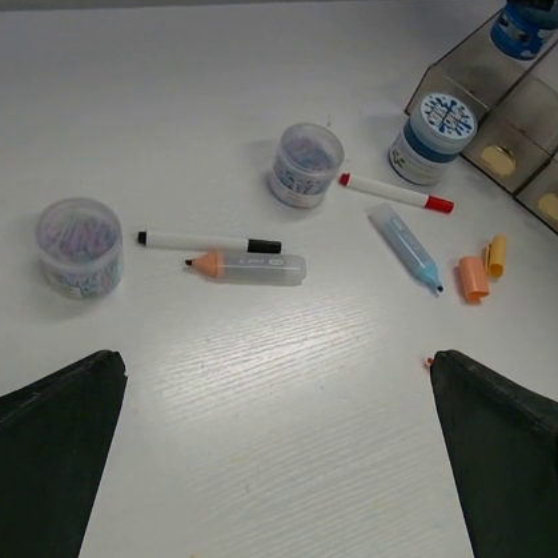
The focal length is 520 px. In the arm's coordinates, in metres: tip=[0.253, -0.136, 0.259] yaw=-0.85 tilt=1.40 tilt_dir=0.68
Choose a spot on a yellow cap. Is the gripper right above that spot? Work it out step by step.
Yellow cap: at (496, 252)
Spot straight below the gripper: (200, 494)
Offset right in the picture ≈ 0.267 m
Offset up in the picture ≈ 0.233 m
Picture right, in the arm's axes = (cos(yaw), sin(yaw)) = (cos(-0.85), sin(-0.85)) = (0.660, -0.751)
Picture up, in the arm's axes = (-sin(yaw), cos(yaw)) = (0.751, 0.660)
Move = offset right * picture right + offset up * picture up = 0.267 * (0.660, -0.751) + 0.233 * (0.751, 0.660) = (0.351, -0.047) m
Goal = tip + move = (0.253, -0.136) + (0.351, -0.047) = (0.604, -0.183) m
Distance to move = sqrt(0.351^2 + (-0.047)^2) = 0.354 m
Lined up (within 0.02 m)? 0.354 >= 0.02, so no
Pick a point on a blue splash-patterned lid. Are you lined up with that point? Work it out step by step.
Blue splash-patterned lid: at (442, 121)
Spot straight below the gripper: (200, 494)
Offset right in the picture ≈ 0.195 m
Offset up in the picture ≈ 0.334 m
Picture right, in the arm's axes = (cos(yaw), sin(yaw)) = (cos(-0.85), sin(-0.85)) = (0.660, -0.751)
Picture up, in the arm's axes = (-sin(yaw), cos(yaw)) = (0.751, 0.660)
Move = offset right * picture right + offset up * picture up = 0.195 * (0.660, -0.751) + 0.334 * (0.751, 0.660) = (0.380, 0.074) m
Goal = tip + move = (0.253, -0.136) + (0.380, 0.074) = (0.633, -0.062) m
Distance to move = sqrt(0.380^2 + 0.074^2) = 0.387 m
Lined up (within 0.02 m)? 0.387 >= 0.02, so no
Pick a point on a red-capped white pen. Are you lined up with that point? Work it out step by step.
Red-capped white pen: at (392, 192)
Spot straight below the gripper: (200, 494)
Offset right in the picture ≈ 0.164 m
Offset up in the picture ≈ 0.291 m
Picture right, in the arm's axes = (cos(yaw), sin(yaw)) = (cos(-0.85), sin(-0.85)) = (0.660, -0.751)
Picture up, in the arm's axes = (-sin(yaw), cos(yaw)) = (0.751, 0.660)
Move = offset right * picture right + offset up * picture up = 0.164 * (0.660, -0.751) + 0.291 * (0.751, 0.660) = (0.327, 0.069) m
Goal = tip + move = (0.253, -0.136) + (0.327, 0.069) = (0.580, -0.067) m
Distance to move = sqrt(0.327^2 + 0.069^2) = 0.334 m
Lined up (within 0.02 m)? 0.334 >= 0.02, so no
